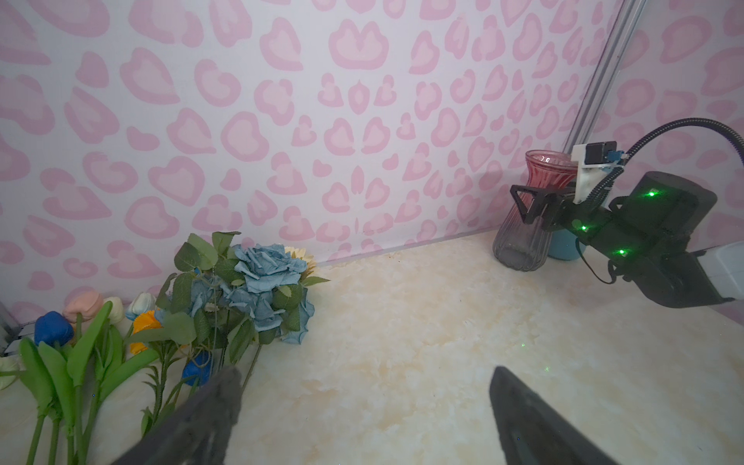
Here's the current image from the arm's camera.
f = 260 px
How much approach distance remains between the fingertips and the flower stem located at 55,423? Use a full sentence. Along the gripper's pointing direction, the flower stem located at 55,423 lies ahead of the fingertips by 113 millimeters.
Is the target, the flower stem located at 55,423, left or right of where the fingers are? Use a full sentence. To center on the flower stem located at 55,423, the arm must translate left.
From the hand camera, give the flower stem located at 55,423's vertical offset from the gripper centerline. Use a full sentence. According to the wrist camera, the flower stem located at 55,423 sits relative to the claw's center line at 223 millimeters down.
